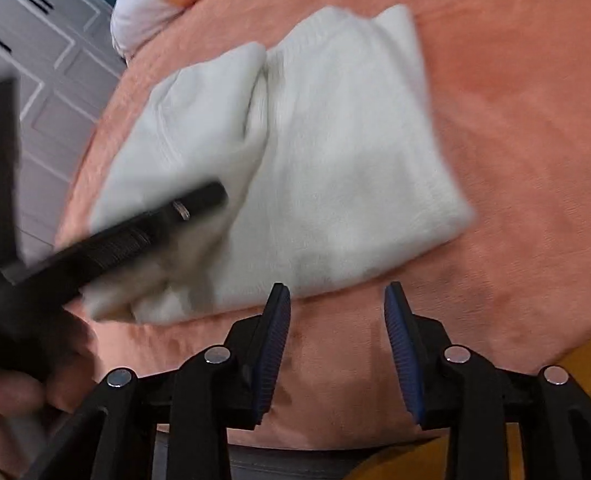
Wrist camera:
Where in the image do you see the sweater, and how far from the camera (in inches)? Answer "N/A" if you can't see it.
[346, 154], 6.9 inches
Guess how far the spot at [89, 35] is from the lens.
Approx. 57.6 inches.
